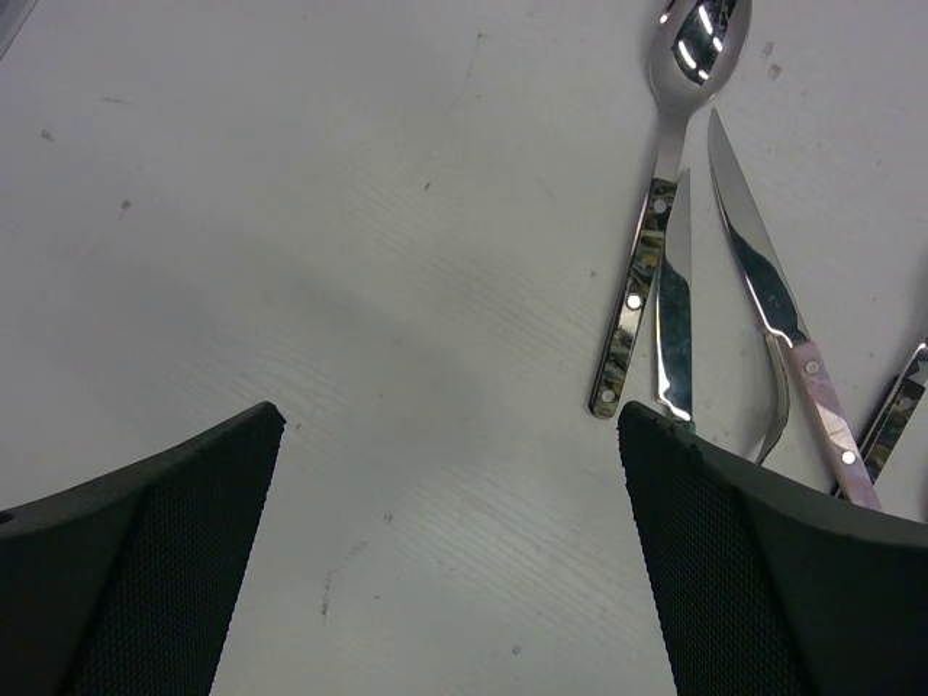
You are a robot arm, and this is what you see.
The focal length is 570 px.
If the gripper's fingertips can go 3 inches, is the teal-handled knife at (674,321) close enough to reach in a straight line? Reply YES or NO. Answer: NO
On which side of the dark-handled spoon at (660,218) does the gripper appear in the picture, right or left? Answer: left
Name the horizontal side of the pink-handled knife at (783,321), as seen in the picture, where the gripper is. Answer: left
